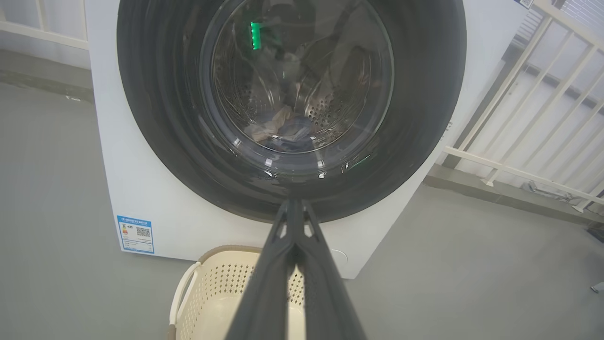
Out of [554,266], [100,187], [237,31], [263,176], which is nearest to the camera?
[237,31]

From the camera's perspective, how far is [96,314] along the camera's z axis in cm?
38.7

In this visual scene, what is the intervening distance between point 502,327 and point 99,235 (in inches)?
42.46

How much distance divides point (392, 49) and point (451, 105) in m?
0.12

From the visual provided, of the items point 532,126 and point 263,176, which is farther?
point 532,126

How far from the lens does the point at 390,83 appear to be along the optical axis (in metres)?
0.34

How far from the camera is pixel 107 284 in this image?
1.424ft

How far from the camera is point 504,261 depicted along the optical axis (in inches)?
33.22

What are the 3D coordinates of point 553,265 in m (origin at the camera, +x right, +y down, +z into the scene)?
(1.035, 0.415, 0.875)

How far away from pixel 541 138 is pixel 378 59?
1.14 metres

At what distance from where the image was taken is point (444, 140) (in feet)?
1.30

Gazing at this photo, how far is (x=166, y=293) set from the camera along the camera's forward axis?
45.6cm

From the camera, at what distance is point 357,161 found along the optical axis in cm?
40.0

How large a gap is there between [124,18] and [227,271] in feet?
1.45

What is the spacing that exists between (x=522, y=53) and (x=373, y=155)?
36.82 inches

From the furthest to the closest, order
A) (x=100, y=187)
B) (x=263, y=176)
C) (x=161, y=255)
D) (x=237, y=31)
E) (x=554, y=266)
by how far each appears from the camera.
1. (x=554, y=266)
2. (x=100, y=187)
3. (x=161, y=255)
4. (x=263, y=176)
5. (x=237, y=31)

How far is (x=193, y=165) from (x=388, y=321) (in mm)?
560

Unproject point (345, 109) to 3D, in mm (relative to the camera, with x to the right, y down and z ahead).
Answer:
(77, -95, 400)

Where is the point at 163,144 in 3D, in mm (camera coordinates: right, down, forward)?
(-199, -29, 329)

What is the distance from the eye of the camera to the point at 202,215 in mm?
444

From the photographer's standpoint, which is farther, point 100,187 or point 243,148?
point 100,187

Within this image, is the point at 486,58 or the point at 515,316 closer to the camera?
the point at 486,58

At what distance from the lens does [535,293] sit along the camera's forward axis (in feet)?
2.46
